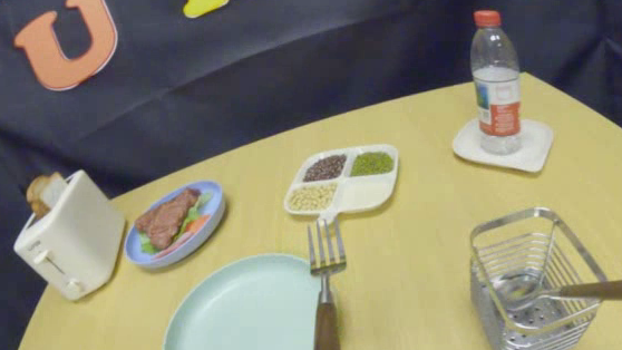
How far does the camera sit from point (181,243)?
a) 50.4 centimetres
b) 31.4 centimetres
a)
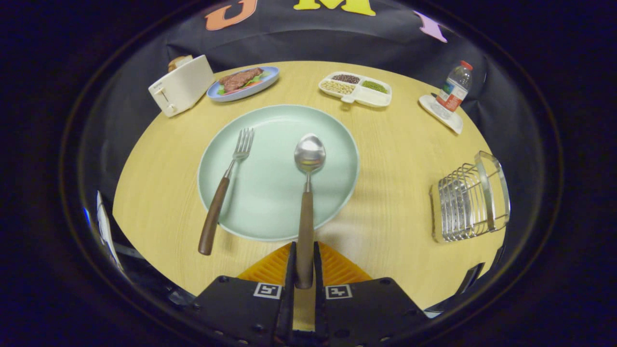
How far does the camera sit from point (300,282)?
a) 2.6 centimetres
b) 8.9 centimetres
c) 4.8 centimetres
b)
